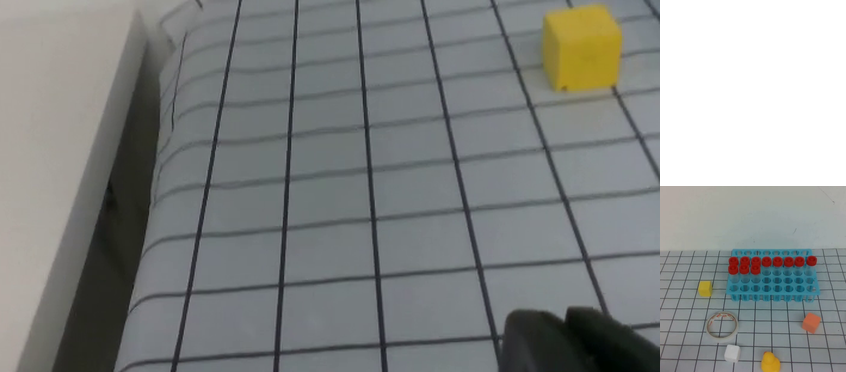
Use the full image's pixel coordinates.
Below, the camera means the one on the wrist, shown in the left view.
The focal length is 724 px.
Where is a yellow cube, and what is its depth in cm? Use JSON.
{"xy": [583, 45], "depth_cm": 44.1}
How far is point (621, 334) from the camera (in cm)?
10.3
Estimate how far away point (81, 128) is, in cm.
55.1
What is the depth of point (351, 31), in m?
0.570
